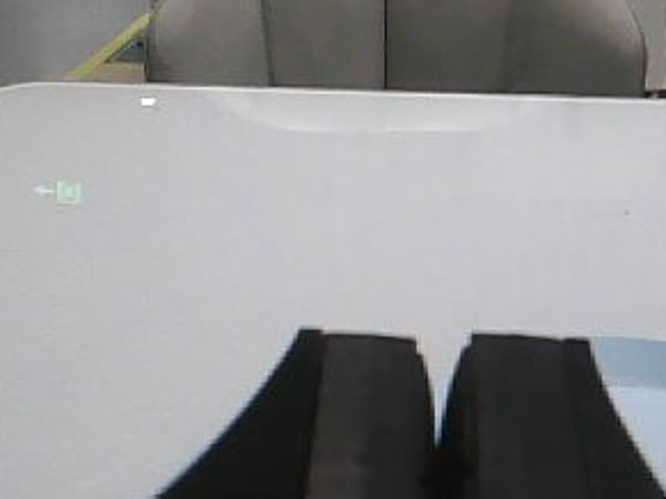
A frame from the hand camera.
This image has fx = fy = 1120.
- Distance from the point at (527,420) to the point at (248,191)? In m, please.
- Roughly 0.621 m in a straight line.
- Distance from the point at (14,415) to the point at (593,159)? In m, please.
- Roughly 0.437 m in a straight line.
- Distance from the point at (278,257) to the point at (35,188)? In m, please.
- Roughly 0.186 m in a straight line.
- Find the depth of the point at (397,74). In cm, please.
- Close to 118.4 cm.
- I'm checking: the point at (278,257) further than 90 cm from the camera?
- no
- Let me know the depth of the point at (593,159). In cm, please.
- Its depth is about 76.5 cm.
